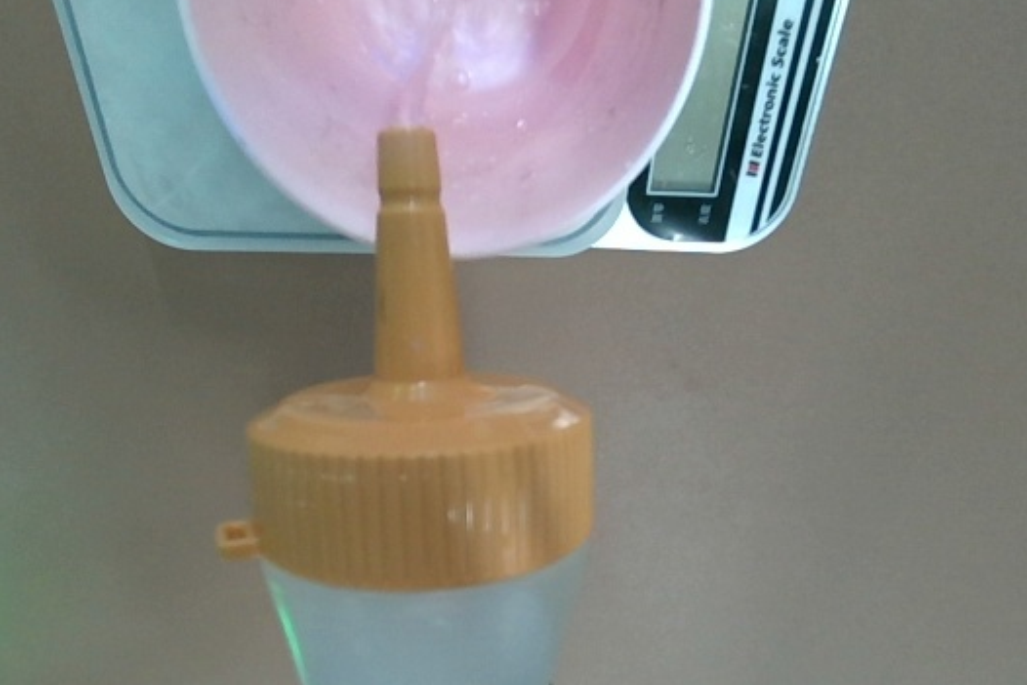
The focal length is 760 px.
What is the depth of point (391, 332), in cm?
11.5
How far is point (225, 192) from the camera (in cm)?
21.2
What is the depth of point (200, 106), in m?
0.198
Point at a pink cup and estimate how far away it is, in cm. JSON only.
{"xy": [545, 75], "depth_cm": 16.9}
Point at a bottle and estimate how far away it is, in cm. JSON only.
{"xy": [420, 525], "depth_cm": 10.0}
